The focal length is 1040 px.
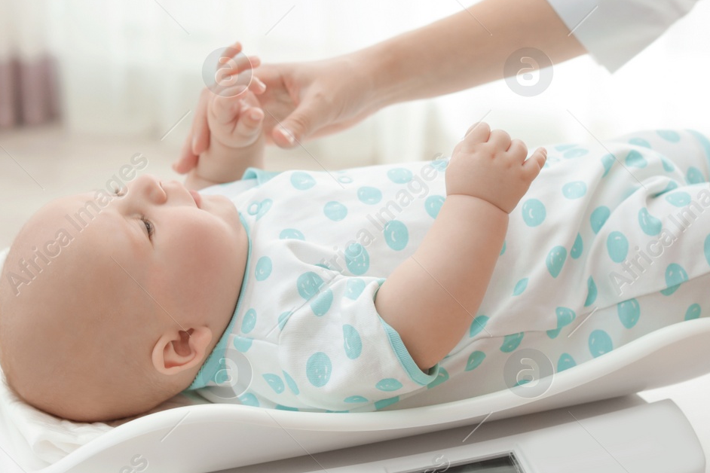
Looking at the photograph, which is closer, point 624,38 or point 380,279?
point 380,279

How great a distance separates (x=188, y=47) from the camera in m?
2.64

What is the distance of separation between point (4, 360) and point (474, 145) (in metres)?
0.38

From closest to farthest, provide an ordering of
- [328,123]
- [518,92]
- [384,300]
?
[384,300], [328,123], [518,92]

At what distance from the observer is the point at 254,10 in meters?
2.48

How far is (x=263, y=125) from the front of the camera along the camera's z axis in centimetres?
100

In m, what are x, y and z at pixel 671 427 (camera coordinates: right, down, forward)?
(0.23, 0.14, 0.74)

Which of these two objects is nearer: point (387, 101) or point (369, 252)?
point (369, 252)

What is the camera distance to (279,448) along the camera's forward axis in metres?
0.68

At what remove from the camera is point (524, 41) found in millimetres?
1041

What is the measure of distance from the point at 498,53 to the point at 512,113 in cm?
125

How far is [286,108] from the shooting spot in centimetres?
104

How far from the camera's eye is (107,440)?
606 millimetres

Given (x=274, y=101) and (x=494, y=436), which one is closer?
(x=494, y=436)

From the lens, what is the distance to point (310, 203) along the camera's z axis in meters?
0.88

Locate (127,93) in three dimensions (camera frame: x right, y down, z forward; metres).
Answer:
(-0.59, -0.37, 2.71)

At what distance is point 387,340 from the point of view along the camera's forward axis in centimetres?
72

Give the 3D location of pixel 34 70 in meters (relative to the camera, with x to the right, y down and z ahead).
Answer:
(-0.83, -0.43, 2.72)

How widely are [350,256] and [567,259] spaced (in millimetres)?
169

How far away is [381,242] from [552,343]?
154mm

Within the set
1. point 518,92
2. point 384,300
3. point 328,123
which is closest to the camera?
point 384,300

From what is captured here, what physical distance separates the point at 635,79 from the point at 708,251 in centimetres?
146

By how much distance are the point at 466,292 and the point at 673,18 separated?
52 cm
